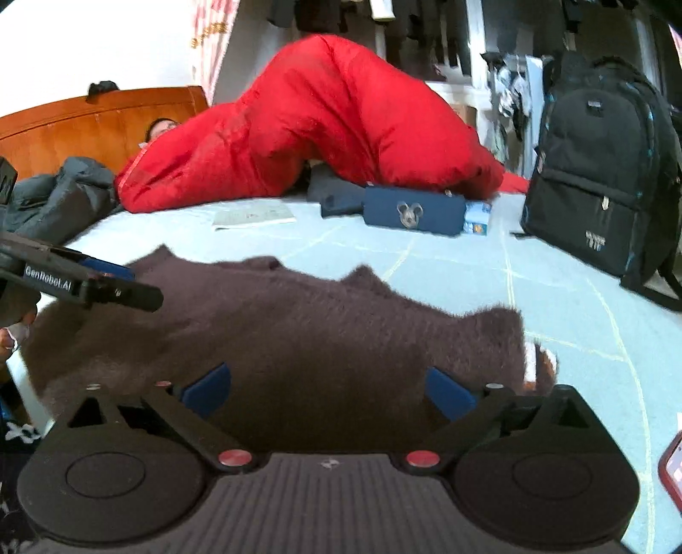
the surface at (436,531) or the surface at (553,399) farther away:
the surface at (553,399)
the surface at (355,125) distance from lens:
67cm
the surface at (583,292) depth (from camera):
33cm
